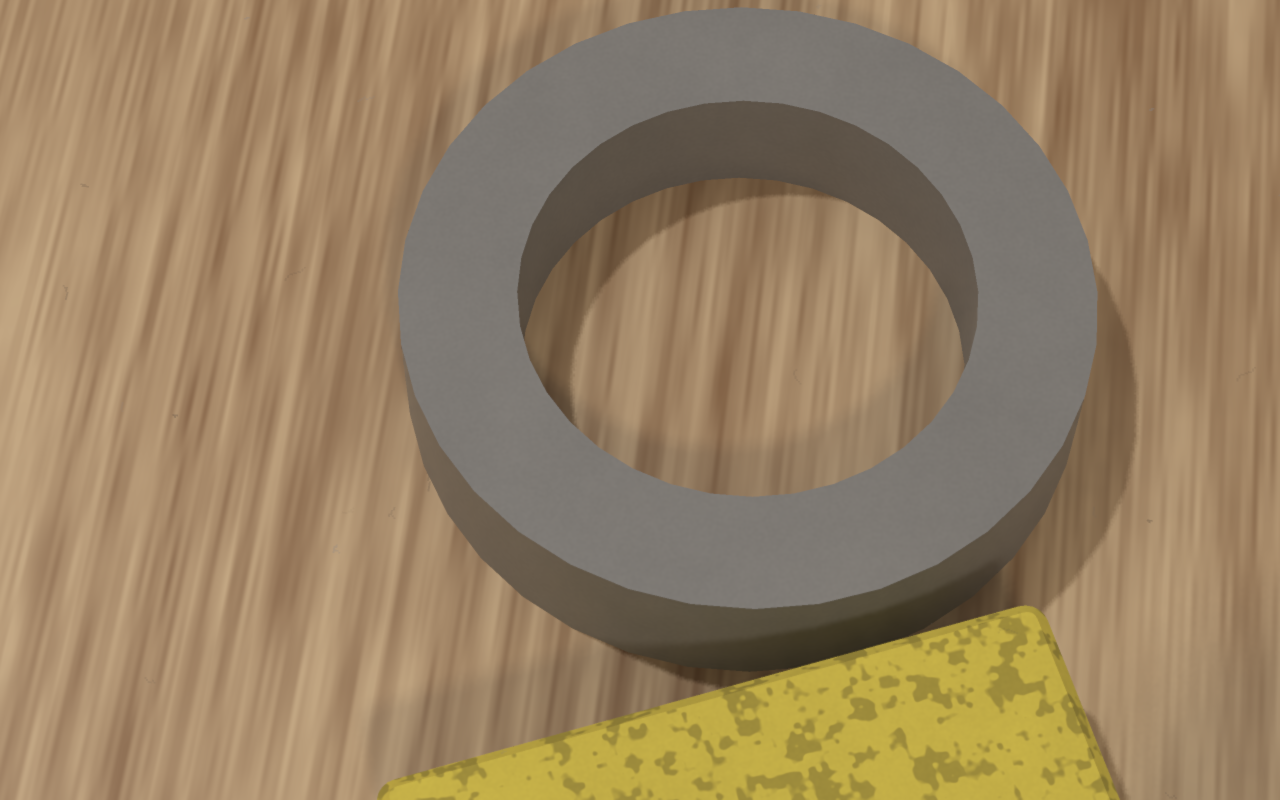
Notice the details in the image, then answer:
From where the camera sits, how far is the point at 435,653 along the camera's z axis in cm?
50.2

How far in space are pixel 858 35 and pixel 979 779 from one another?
0.461ft

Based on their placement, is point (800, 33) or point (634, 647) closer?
point (634, 647)

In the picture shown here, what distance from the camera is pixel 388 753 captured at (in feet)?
1.619

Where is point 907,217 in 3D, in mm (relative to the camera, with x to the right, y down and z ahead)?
(46, -32, 534)

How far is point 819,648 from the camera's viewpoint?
1.625ft

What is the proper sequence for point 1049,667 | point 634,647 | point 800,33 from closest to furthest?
point 1049,667, point 634,647, point 800,33

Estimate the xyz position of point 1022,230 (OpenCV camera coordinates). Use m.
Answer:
(0.064, -0.028, 0.513)

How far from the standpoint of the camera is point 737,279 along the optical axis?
0.537m

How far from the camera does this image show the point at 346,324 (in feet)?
1.745

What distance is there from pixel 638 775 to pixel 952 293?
0.116 meters

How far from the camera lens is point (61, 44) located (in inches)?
22.06

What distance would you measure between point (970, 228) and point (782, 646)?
0.078 metres

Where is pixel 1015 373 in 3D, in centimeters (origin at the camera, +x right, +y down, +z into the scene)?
(6.1, -0.4, 50.0)

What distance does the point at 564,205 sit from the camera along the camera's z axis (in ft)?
1.725

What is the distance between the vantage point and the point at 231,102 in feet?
1.818

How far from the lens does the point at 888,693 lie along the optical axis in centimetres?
46.7

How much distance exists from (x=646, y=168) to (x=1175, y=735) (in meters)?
0.134

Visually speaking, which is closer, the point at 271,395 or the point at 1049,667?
the point at 1049,667

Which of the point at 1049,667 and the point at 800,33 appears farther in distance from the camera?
the point at 800,33

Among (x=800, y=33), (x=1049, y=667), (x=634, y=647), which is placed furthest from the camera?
(x=800, y=33)

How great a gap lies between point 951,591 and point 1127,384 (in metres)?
0.055

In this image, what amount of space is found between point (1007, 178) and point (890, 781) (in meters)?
0.114
